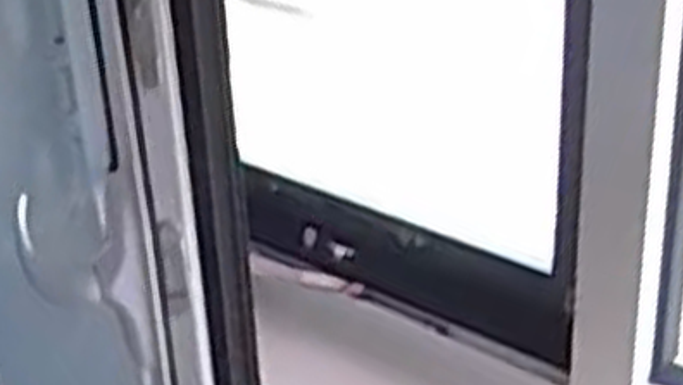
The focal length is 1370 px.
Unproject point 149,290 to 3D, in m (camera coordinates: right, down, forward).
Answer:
(-0.119, 0.061, 0.837)

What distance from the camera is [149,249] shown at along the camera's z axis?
0.825 meters

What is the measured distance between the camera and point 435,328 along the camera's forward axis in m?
1.155

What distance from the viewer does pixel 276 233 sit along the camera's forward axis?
1347 mm

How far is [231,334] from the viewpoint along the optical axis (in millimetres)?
888

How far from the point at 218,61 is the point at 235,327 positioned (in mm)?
180

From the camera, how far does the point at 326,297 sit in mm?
1209

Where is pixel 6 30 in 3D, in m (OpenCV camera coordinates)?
(-0.336, -0.163, 1.354)

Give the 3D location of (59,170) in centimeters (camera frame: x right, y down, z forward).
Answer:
(-27.8, -2.3, 133.2)

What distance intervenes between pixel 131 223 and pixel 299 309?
40.9cm

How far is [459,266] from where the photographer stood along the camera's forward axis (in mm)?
1185

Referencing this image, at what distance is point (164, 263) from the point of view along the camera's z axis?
824 mm

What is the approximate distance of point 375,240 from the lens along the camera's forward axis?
4.110ft

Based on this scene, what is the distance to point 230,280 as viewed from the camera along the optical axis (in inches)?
34.41

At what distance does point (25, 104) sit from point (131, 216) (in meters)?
0.598
